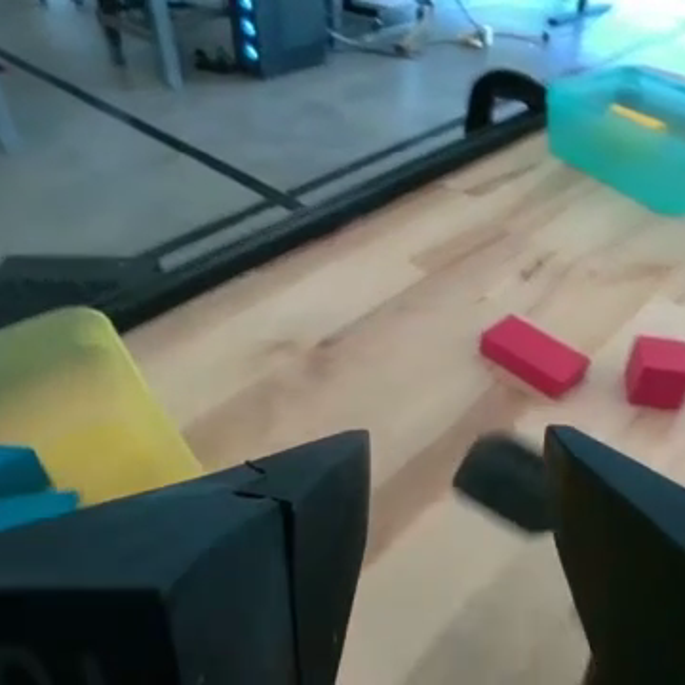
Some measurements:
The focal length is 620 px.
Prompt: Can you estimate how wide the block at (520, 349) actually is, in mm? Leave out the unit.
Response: 31

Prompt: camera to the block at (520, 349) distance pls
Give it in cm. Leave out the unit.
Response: 37.0

